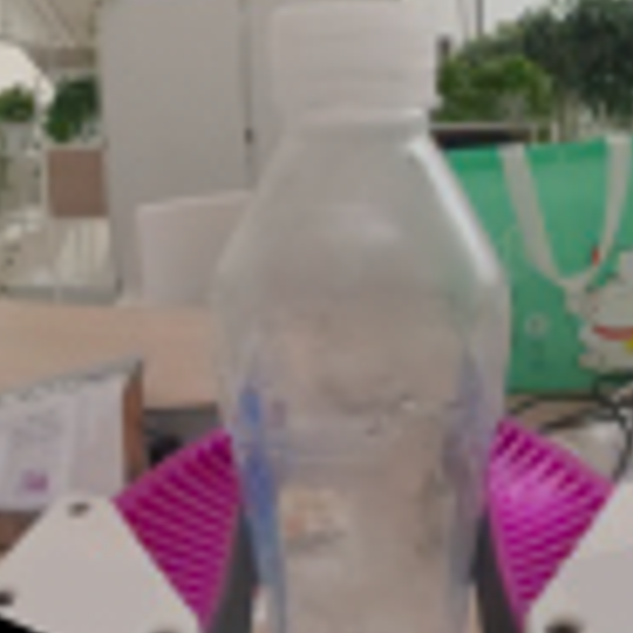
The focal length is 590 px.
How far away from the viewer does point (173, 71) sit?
2707mm

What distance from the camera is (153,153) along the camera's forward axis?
9.328 ft

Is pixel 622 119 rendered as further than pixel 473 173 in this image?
Yes

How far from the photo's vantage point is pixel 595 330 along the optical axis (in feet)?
1.702

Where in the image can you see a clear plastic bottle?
(357, 370)

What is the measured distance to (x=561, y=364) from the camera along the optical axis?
536 millimetres

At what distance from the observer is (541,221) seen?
519mm

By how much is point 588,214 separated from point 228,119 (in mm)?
2521

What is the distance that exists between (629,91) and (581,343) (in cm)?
317.9

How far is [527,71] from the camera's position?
2.645 m

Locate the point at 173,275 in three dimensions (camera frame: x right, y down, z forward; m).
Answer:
(-0.254, -0.065, 1.039)

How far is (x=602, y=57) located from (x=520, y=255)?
3.364 metres

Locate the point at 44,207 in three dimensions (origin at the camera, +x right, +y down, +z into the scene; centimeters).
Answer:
(-160.4, -55.7, 319.3)

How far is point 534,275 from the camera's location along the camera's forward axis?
532mm

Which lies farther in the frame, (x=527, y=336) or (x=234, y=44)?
(x=234, y=44)

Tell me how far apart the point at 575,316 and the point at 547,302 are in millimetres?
30

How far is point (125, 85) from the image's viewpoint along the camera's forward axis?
2741 millimetres
